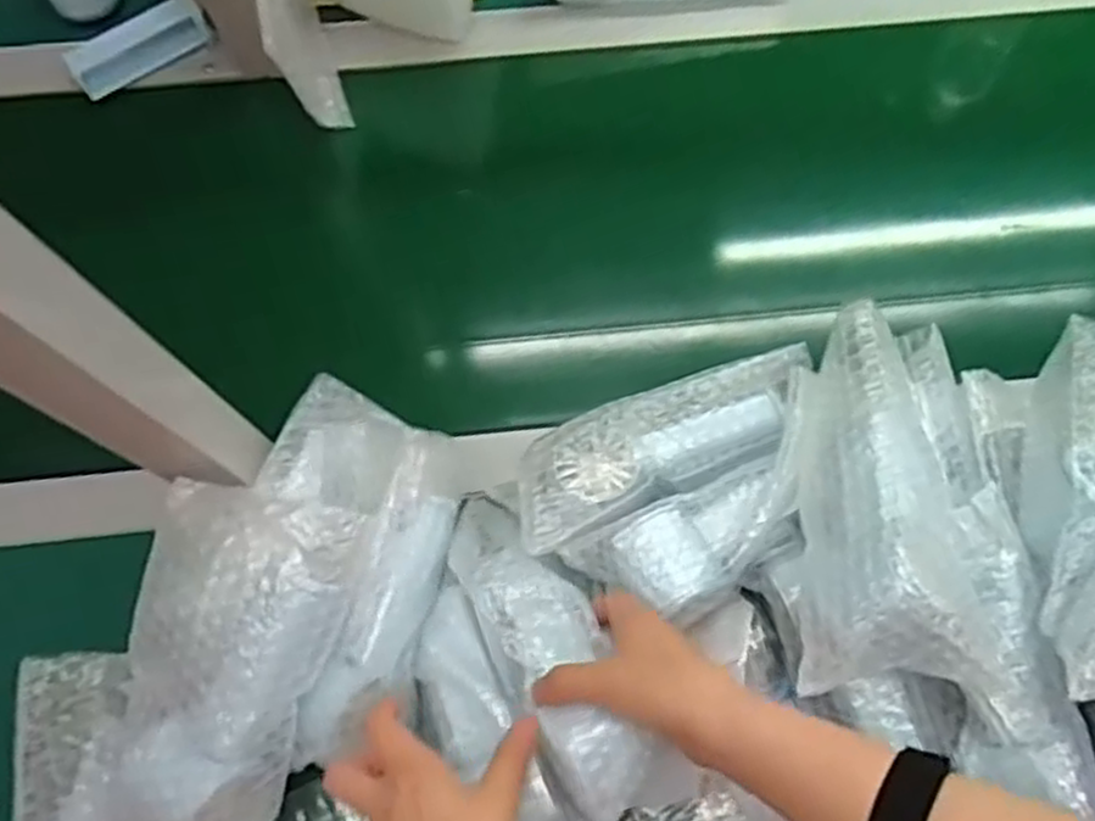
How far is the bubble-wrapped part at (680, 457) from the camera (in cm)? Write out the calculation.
Edges: (518, 499), (811, 365)
Physical size: about 19.2 cm
Size in the image = sqrt((811 - 518)^2 + (499 - 365)^2) = 322 px
Focal length: about 900 px
Distance = focal length * physical size / size in the image = 900 * 19.2 / 322 = 53.7 cm
